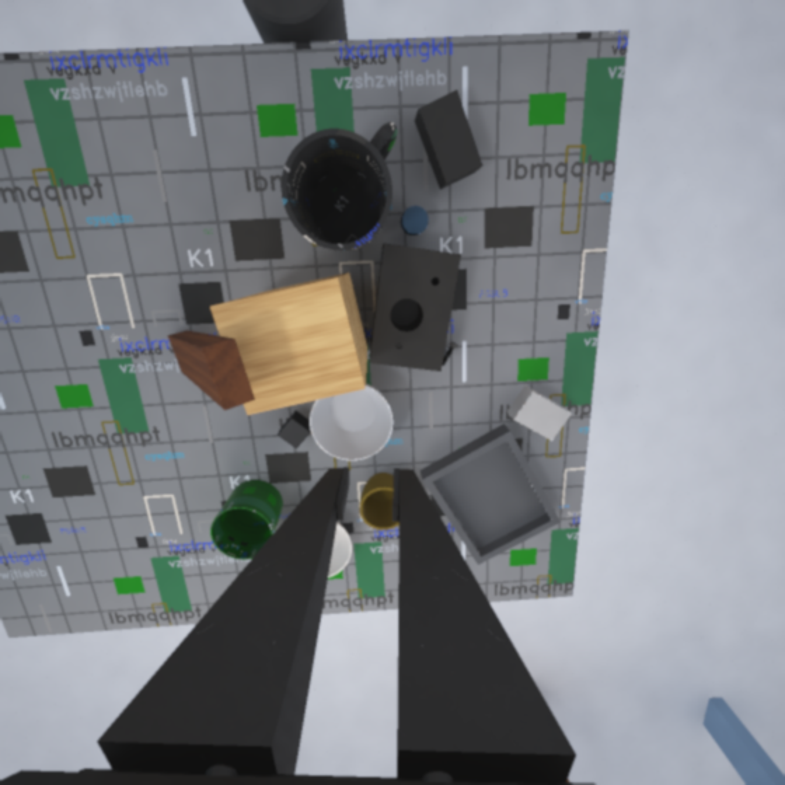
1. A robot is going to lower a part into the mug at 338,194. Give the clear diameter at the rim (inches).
2.9
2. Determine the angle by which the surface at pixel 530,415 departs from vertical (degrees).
90
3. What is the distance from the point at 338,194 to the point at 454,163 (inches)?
4.4
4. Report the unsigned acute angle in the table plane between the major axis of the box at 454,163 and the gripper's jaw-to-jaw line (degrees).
65
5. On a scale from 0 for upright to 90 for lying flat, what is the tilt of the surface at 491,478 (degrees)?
90
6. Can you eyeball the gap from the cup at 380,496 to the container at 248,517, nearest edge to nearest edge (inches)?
3.7
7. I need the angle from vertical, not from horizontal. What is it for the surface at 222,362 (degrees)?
59
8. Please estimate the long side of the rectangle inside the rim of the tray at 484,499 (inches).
4.8
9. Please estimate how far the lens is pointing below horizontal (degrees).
72
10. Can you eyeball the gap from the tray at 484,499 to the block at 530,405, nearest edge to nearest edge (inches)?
0.5
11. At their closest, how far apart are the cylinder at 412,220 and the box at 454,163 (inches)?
1.0
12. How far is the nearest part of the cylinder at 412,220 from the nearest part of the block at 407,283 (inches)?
0.5
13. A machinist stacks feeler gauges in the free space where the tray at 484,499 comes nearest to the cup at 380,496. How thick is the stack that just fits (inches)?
0.9
